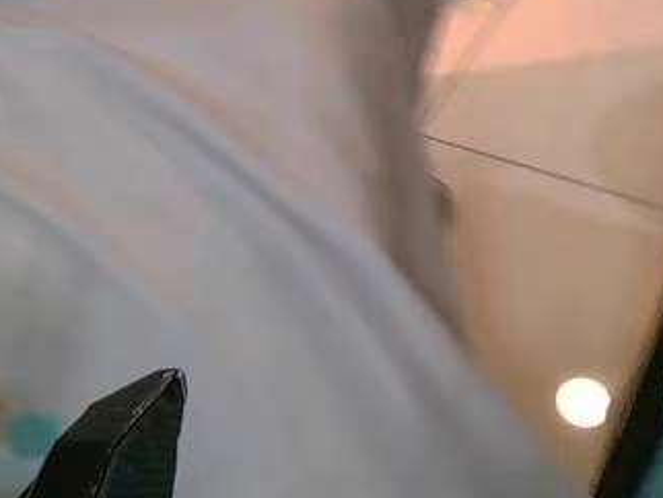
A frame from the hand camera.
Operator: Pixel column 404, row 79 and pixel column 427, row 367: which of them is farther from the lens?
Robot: pixel column 404, row 79
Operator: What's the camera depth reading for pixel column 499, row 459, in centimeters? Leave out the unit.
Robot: 35.0
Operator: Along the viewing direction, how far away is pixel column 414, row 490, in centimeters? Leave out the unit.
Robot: 34.4
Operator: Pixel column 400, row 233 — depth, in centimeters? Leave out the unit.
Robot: 36.0
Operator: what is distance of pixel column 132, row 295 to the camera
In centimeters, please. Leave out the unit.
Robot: 33.8
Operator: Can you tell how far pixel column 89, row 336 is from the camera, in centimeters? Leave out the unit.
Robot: 33.6
